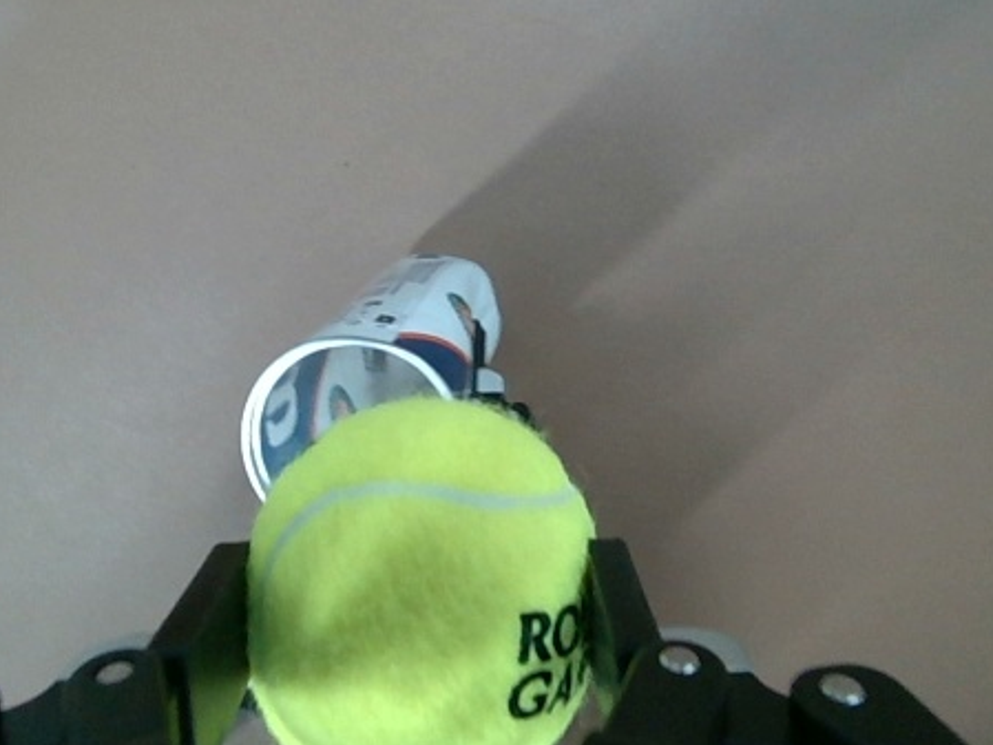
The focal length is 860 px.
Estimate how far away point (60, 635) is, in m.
0.549
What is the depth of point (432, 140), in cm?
47.0
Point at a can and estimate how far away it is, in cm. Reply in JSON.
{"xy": [399, 343], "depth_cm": 28.2}
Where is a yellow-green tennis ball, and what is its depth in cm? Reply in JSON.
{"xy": [419, 547], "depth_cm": 13.1}
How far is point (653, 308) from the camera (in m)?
0.482
